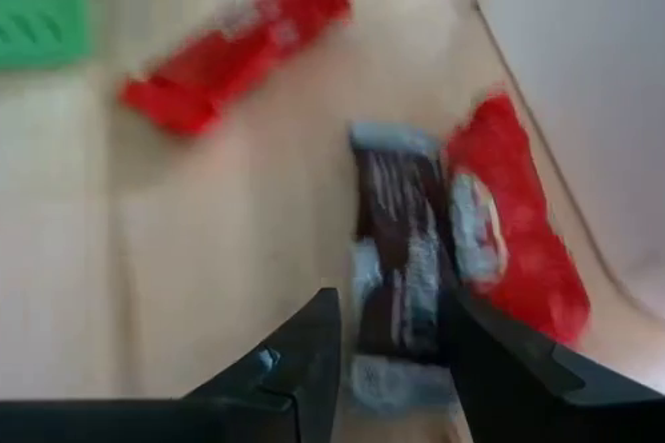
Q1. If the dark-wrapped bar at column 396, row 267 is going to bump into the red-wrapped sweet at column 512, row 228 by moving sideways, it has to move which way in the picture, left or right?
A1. right

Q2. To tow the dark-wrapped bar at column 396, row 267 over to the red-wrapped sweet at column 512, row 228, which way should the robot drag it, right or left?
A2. right

